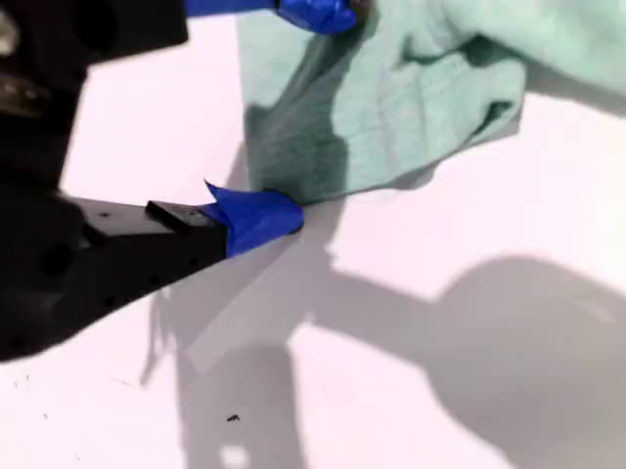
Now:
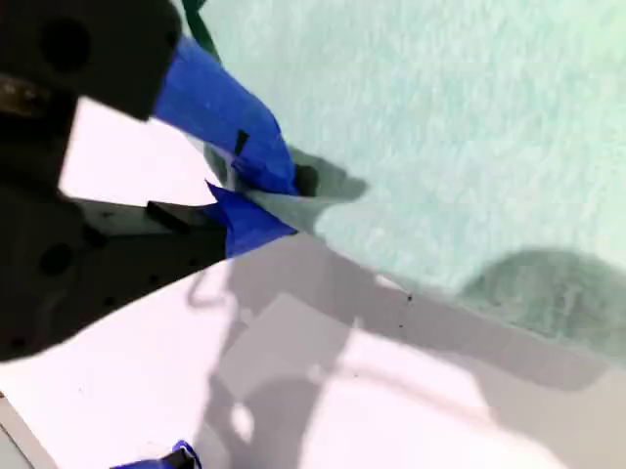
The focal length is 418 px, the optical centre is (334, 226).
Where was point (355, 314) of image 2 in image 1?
out of view
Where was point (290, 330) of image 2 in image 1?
out of view
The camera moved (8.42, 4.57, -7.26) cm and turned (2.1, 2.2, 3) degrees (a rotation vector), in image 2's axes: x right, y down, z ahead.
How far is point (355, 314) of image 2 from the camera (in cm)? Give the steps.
Same point in image 1: out of view, so can't triangulate
Estimated depth ≈ 12.8 cm
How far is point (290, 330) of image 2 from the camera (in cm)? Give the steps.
Same point in image 1: out of view, so can't triangulate
Estimated depth ≈ 14.1 cm
